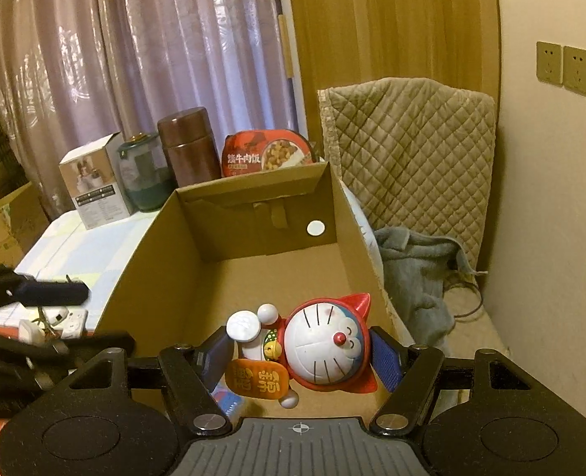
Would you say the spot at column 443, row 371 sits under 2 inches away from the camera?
no

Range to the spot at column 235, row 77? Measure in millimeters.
1311 millimeters

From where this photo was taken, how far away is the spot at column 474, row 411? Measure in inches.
2.1 inches

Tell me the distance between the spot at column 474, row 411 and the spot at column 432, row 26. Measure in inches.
30.2 inches

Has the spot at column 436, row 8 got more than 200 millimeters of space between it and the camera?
yes

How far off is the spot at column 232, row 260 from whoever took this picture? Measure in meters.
0.469 meters

